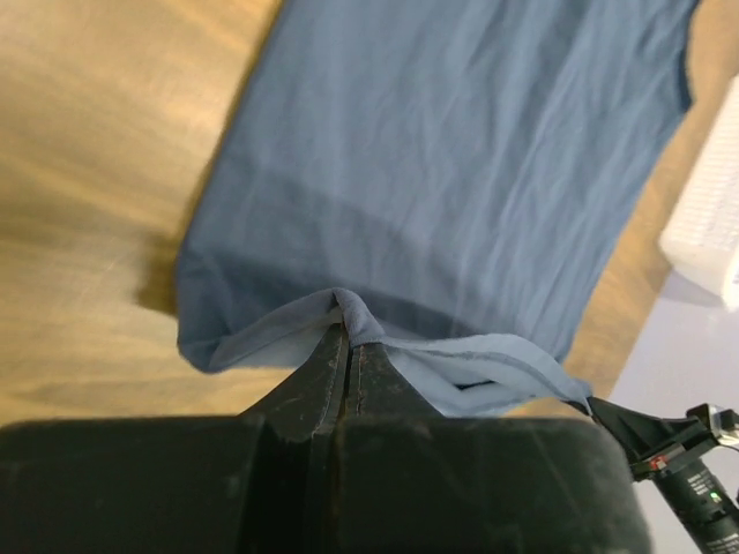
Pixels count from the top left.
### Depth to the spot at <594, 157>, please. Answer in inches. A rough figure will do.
16 in

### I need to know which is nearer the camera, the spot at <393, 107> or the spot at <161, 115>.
The spot at <161, 115>

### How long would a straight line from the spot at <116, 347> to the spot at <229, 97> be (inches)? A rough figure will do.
4 in

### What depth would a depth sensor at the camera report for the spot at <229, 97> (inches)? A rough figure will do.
7 in

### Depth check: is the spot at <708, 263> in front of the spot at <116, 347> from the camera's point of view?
Nope

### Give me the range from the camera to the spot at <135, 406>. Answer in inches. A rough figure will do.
8 in

